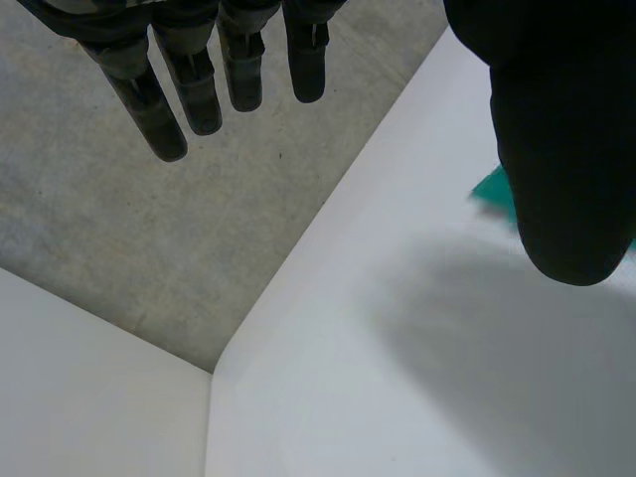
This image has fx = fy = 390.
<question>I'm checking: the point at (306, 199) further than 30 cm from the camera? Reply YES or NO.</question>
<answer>YES</answer>
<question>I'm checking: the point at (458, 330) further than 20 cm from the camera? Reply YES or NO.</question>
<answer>YES</answer>
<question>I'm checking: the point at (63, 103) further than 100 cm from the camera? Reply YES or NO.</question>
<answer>NO</answer>
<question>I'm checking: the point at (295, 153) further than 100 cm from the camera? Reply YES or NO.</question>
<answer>NO</answer>
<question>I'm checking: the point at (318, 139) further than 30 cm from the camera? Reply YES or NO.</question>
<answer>YES</answer>
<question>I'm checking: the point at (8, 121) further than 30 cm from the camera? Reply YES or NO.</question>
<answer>YES</answer>
